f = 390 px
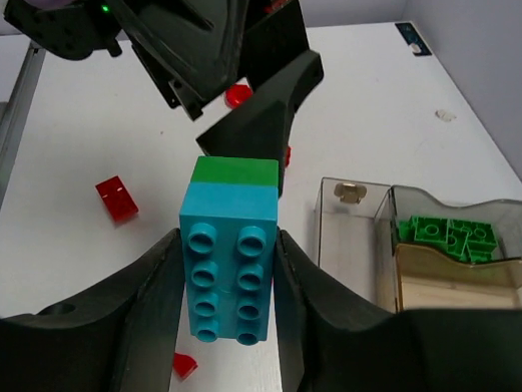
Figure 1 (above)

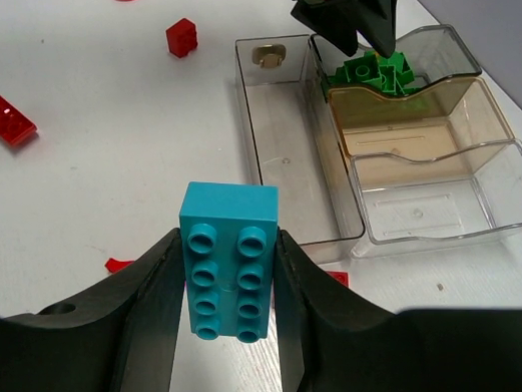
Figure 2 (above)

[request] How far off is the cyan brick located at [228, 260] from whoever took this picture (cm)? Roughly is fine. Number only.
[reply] 14
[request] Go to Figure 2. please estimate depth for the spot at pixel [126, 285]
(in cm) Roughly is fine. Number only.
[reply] 9
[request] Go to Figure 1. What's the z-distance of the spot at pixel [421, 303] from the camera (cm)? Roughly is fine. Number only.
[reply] 44
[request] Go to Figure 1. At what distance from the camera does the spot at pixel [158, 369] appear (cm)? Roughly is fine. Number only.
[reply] 10
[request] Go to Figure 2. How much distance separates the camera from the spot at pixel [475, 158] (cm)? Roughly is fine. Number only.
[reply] 38
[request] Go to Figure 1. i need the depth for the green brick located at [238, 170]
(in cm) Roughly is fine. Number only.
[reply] 14
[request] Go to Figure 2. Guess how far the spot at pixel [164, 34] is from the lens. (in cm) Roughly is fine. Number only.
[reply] 50
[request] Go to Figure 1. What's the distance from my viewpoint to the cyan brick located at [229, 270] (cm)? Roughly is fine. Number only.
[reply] 14
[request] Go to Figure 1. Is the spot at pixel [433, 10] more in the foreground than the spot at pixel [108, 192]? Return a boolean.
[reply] false
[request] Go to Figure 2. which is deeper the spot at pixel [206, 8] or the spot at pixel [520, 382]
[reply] spot at pixel [206, 8]
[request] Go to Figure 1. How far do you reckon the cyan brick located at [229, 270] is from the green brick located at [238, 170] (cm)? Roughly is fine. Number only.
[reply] 4
